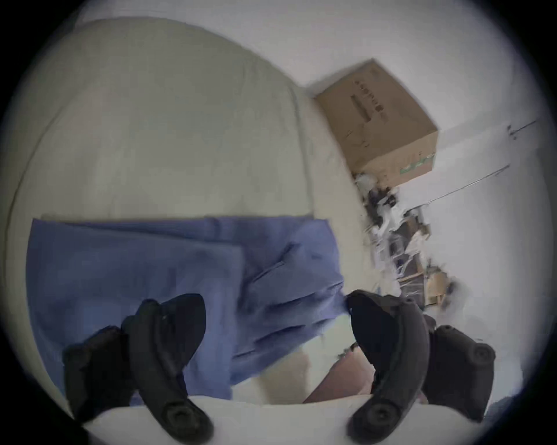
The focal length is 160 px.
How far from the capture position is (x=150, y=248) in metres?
0.113

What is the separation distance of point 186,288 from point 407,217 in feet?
8.743

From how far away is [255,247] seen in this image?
0.639 ft

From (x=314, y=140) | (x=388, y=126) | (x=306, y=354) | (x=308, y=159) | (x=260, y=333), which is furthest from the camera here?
(x=388, y=126)

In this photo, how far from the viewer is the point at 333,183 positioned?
471 millimetres

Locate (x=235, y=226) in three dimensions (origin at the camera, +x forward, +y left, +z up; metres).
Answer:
(0.185, 0.050, -0.004)

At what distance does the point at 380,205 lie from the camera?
682 millimetres

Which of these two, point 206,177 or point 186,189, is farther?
point 206,177

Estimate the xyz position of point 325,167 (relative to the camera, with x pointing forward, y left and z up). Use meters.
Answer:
(0.464, -0.139, 0.168)

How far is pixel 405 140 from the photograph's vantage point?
0.510m

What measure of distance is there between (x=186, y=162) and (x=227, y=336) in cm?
19.5

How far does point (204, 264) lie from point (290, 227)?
0.137 m

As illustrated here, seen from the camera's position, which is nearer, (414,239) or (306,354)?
(306,354)

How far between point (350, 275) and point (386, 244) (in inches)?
15.66

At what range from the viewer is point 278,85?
46.5 centimetres

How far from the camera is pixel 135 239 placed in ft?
0.345

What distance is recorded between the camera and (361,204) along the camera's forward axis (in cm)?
67.3

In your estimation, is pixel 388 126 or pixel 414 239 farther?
pixel 414 239

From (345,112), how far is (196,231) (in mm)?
930

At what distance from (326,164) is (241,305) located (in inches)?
18.39

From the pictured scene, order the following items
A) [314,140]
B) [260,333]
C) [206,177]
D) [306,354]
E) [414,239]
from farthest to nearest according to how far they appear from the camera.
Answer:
1. [414,239]
2. [314,140]
3. [306,354]
4. [206,177]
5. [260,333]

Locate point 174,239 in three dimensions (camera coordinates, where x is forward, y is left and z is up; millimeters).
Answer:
(131, 95, -15)

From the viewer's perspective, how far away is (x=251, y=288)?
17.2 cm
